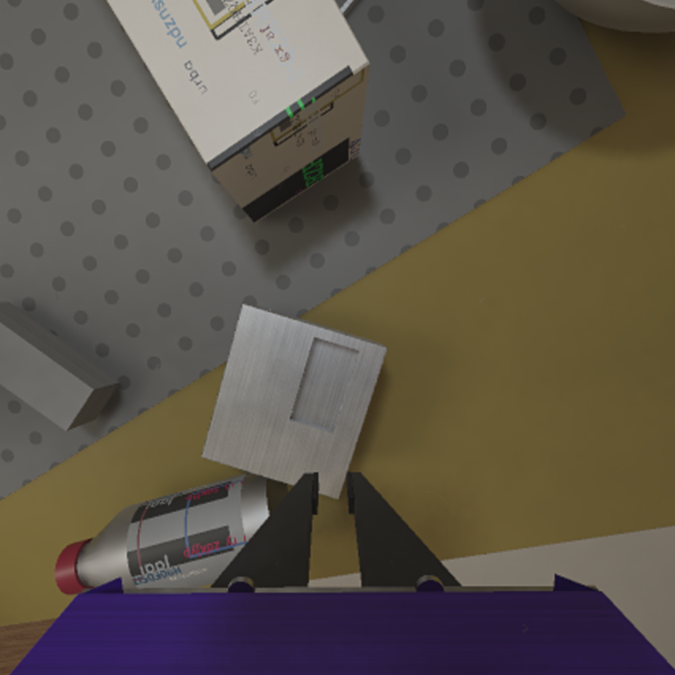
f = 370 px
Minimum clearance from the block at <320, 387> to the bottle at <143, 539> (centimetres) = 0.8
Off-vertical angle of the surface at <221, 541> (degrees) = 77
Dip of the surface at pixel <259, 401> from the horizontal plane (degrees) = 0
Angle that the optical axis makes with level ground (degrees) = 88
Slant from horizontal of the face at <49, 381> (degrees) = 0
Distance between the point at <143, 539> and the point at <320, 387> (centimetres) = 13.1
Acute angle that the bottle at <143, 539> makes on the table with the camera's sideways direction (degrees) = 17
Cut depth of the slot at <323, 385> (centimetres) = 0.5
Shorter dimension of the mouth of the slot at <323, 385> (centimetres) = 2.3
